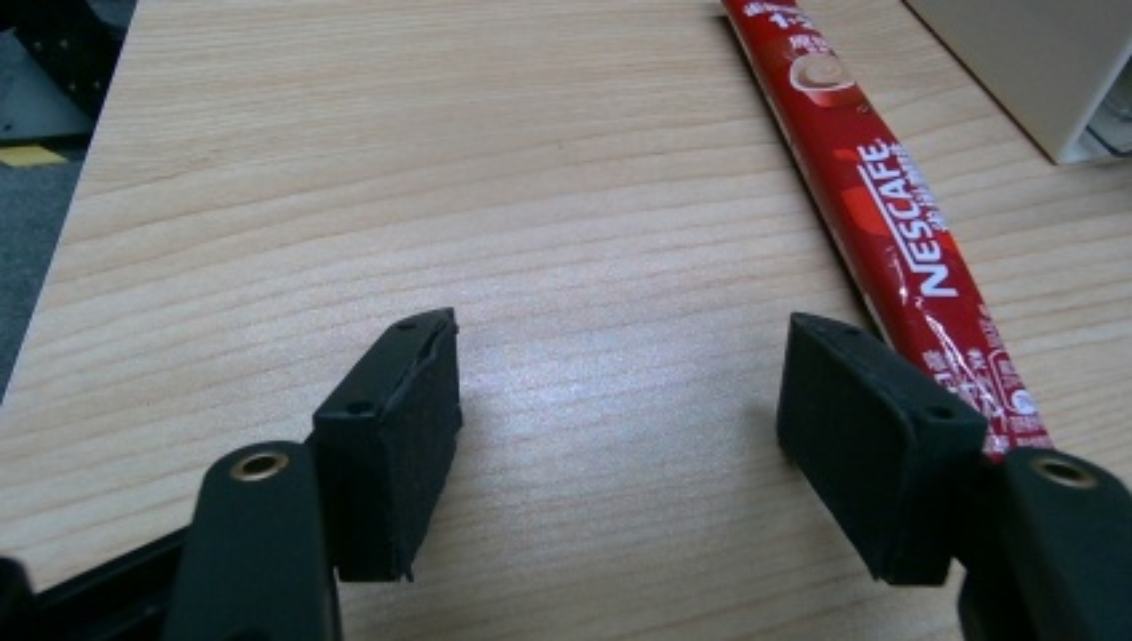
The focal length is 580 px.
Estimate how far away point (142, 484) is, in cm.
10.2
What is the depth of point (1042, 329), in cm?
12.0
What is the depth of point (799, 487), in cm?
10.3
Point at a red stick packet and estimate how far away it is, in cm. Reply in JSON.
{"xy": [863, 177], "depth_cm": 12.2}
